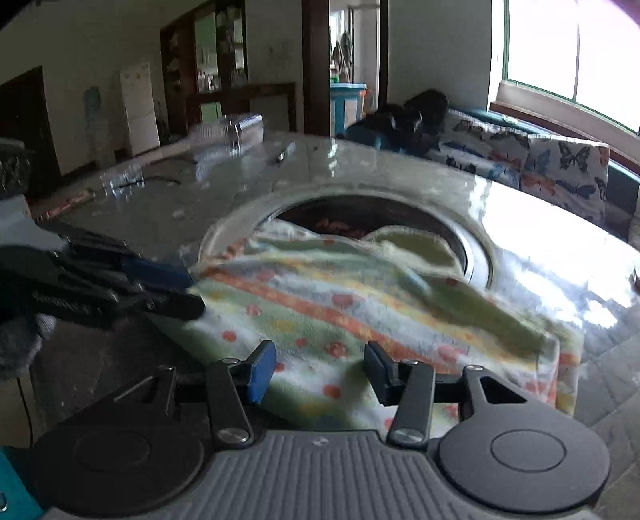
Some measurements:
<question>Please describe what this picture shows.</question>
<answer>Black robotic grippers with blue-tipped jaws are positioned at a shiny table on which a pastel patterned cloth lies partly over a round opening, with a patterned sofa and a window in the background.</answer>
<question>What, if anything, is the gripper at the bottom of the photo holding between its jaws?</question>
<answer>Nothing clearly held</answer>
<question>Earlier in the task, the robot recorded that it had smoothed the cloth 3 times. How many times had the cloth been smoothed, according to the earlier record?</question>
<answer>3 times</answer>
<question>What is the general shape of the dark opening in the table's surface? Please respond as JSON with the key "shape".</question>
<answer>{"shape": "round"}</answer>
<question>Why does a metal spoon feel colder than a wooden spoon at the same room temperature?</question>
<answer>Metal conducts heat away from the hand more quickly than wood does.</answer>
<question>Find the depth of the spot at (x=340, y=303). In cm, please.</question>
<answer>It's about 19.5cm away.</answer>
